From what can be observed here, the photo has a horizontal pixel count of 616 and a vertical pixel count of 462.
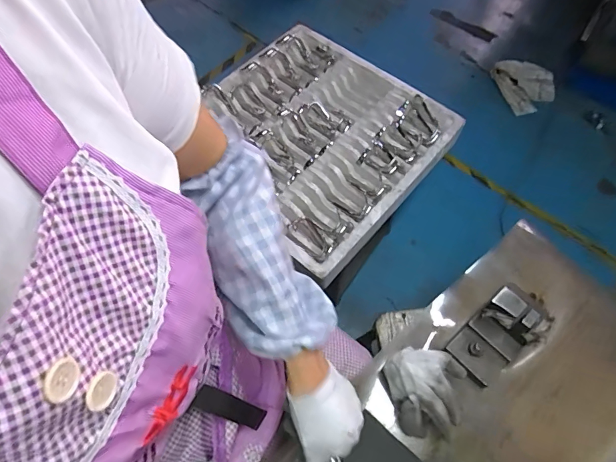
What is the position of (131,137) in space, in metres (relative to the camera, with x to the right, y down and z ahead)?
(-0.104, -0.055, 0.235)

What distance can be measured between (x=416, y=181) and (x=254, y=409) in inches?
25.38

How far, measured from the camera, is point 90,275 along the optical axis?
0.208 metres

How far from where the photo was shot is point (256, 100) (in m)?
1.030

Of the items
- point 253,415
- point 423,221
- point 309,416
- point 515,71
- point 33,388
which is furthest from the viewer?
point 515,71

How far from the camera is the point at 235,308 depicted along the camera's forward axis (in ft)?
1.383

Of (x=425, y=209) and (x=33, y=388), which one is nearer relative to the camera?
(x=33, y=388)

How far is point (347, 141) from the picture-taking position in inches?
38.00

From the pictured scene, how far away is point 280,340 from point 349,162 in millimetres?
629

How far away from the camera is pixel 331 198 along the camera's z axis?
0.923 m

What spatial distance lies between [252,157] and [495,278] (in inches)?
14.77

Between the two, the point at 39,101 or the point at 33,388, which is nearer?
the point at 33,388

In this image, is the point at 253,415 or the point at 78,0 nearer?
the point at 78,0

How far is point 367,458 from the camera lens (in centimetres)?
43.6

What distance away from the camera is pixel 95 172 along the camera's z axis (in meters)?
0.213

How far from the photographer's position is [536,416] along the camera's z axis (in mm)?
484

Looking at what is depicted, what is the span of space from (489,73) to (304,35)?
121.7 cm

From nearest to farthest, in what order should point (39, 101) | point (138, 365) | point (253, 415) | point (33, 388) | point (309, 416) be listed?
point (33, 388)
point (39, 101)
point (138, 365)
point (309, 416)
point (253, 415)

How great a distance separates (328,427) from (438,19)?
227.8 cm

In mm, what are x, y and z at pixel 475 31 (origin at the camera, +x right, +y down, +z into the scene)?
(891, -1062, 2134)

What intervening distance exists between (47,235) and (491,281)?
0.522 meters

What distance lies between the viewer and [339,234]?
34.60 inches

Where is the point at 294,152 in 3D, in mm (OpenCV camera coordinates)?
(-32, -192, 978)
